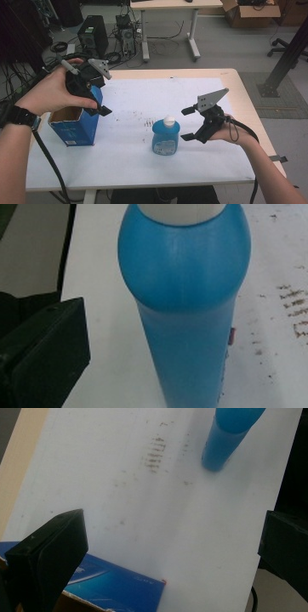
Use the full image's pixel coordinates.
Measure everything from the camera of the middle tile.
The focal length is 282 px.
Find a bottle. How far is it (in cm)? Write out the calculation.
Pixel: (189, 298)
Endpoints: (123, 278), (243, 278)
Size in the image = 243 - 123 = 120 px
Physical size ≈ 4.4 cm
Depth = focal length × physical size / size in the image = 282 × 4.4 / 120 = 10.3 cm
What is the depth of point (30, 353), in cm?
6.4
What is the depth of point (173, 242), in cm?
9.0
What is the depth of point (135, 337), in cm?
26.1
